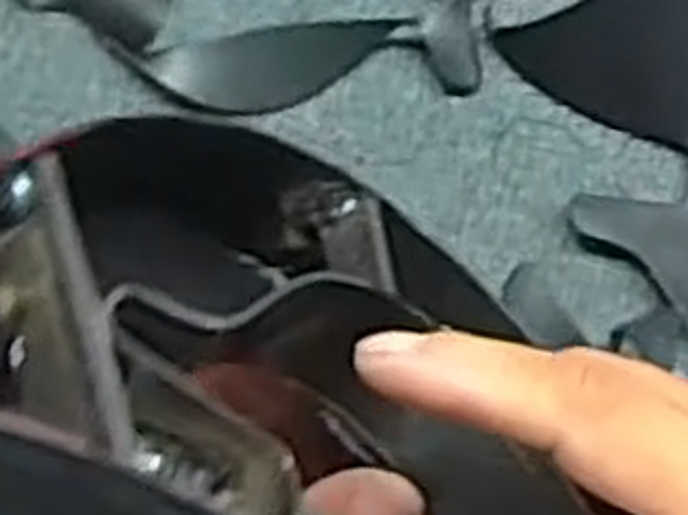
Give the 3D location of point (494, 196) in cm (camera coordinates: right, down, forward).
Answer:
(5.0, -2.0, 50.0)

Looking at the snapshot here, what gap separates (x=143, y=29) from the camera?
1.686ft

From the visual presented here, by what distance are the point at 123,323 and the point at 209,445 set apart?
25 millimetres

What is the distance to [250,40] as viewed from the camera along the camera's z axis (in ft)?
1.688

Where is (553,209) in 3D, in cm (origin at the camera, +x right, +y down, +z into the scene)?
(7.0, -1.6, 49.9)

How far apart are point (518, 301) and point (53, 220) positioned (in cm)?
28.0

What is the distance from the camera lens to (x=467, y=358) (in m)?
0.280

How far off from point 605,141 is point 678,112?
2.6 centimetres

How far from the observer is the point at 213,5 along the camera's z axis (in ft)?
1.702

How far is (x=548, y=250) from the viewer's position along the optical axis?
495 millimetres

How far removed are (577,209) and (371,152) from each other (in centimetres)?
7.1

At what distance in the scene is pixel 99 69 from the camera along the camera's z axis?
0.515 meters

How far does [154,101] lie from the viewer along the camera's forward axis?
0.510 meters

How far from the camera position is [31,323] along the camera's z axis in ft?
0.745

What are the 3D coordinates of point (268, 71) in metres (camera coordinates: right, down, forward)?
(-0.026, -0.064, 0.514)

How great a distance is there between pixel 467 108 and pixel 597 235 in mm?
63

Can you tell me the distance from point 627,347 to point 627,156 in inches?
2.58

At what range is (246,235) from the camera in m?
0.340
